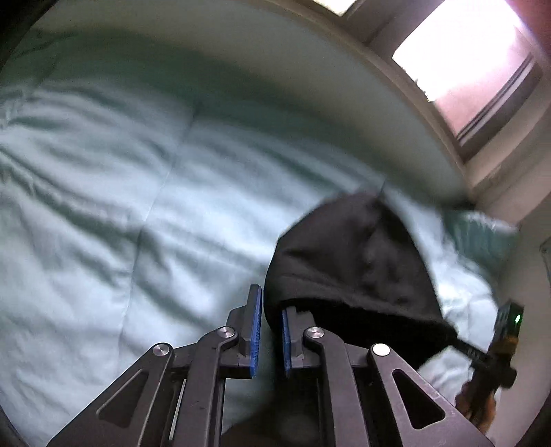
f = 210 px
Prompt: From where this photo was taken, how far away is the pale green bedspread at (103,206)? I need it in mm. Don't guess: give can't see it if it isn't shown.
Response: 152 millimetres

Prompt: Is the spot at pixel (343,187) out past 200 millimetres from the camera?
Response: Yes

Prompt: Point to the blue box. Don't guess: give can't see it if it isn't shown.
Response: can't see it

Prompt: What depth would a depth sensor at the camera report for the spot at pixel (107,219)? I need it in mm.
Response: 151 millimetres

